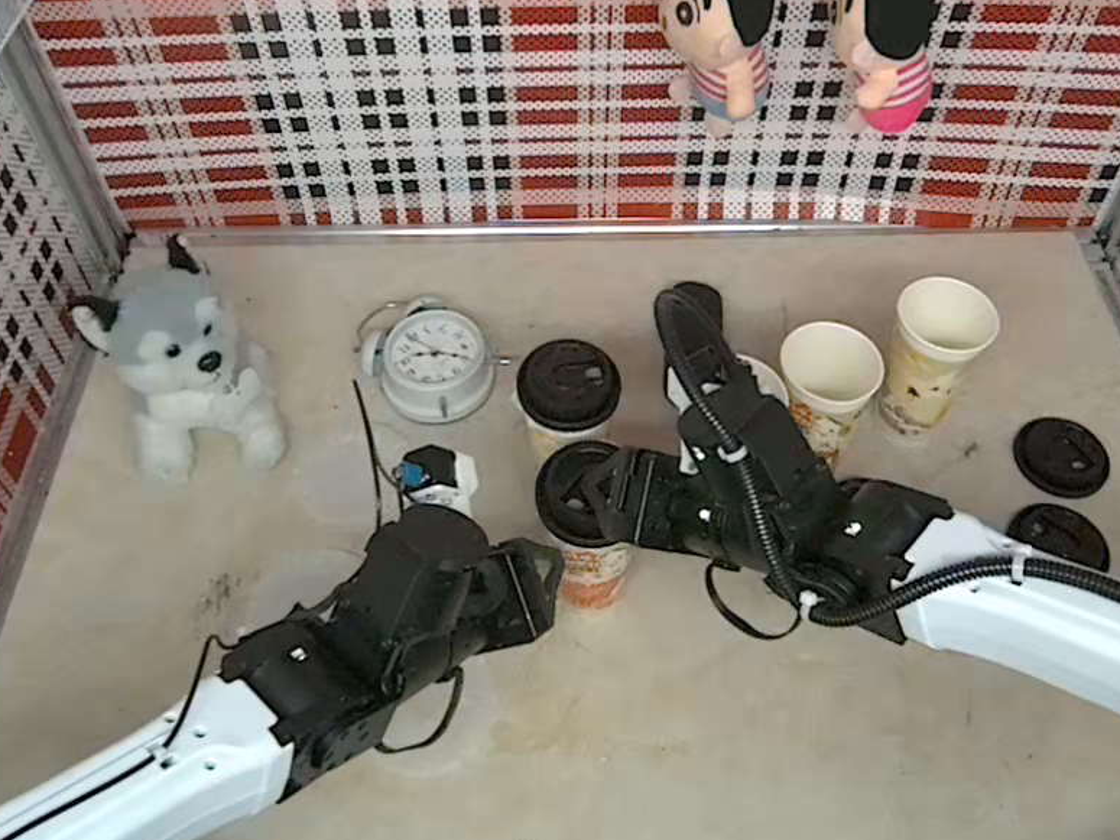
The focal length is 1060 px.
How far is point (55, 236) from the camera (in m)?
1.168
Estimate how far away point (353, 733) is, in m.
0.583
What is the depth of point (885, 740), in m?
0.873
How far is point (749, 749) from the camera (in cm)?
87.1
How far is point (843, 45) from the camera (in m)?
0.958
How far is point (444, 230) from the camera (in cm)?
131.1
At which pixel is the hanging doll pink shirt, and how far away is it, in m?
(883, 20), 0.959 m
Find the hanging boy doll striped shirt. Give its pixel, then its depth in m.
(720, 2), 0.926 m
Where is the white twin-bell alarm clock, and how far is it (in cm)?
(428, 362), 107.1 cm
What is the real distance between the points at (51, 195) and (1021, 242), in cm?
110.5
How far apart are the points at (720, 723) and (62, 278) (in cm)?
84.9
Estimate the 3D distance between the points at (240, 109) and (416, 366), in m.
0.356
